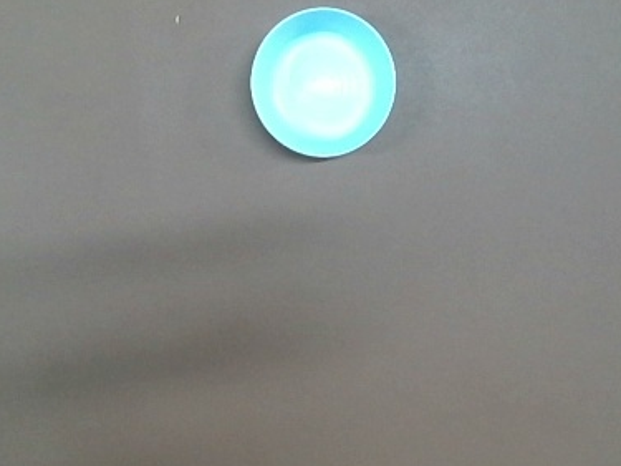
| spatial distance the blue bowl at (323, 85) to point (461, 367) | 29 cm. |
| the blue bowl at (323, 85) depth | 56 cm. |
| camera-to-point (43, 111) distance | 57 cm. |
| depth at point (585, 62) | 57 cm. |
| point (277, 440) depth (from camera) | 62 cm. |
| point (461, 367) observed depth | 61 cm. |
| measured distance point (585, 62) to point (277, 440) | 45 cm. |
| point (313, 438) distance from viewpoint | 62 cm. |
